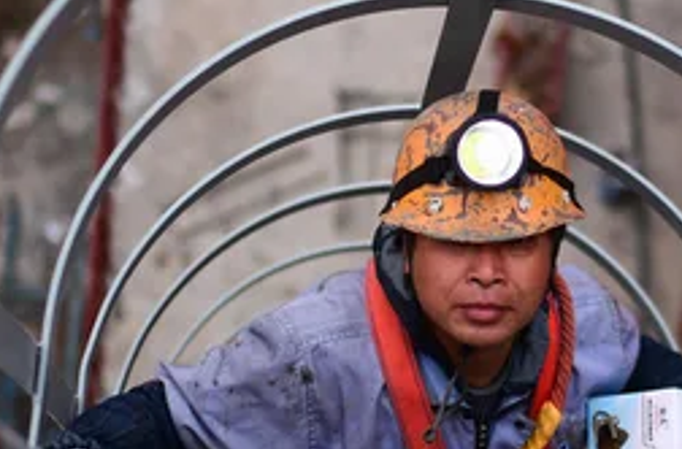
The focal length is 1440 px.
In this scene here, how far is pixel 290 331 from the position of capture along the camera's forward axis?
8.84 ft

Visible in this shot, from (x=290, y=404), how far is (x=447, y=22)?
77 cm

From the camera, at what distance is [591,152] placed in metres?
3.38

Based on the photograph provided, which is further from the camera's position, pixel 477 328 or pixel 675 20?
pixel 675 20

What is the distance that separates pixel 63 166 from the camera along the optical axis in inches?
274

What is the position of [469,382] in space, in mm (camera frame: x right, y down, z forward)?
(244, 302, 2741)

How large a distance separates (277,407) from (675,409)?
728mm

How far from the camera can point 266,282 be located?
653cm

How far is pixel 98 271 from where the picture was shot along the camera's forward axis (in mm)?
6592

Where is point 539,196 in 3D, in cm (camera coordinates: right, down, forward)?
(35, -5, 255)

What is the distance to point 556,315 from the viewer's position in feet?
9.33

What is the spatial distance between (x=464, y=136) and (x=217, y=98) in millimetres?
4405

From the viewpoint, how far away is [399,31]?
6882 millimetres

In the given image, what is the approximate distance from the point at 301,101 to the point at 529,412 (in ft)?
13.8

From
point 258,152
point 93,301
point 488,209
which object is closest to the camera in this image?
point 488,209

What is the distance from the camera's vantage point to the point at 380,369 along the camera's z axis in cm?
268

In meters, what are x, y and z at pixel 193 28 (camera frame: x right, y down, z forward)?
(-0.68, -0.92, 6.93)

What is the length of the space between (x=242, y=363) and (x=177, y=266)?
3980mm

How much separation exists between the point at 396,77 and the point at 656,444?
14.4 feet

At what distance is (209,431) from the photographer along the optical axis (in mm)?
2637

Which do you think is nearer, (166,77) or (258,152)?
(258,152)

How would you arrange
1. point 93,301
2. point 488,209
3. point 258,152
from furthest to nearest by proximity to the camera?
1. point 93,301
2. point 258,152
3. point 488,209

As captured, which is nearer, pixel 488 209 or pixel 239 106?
pixel 488 209
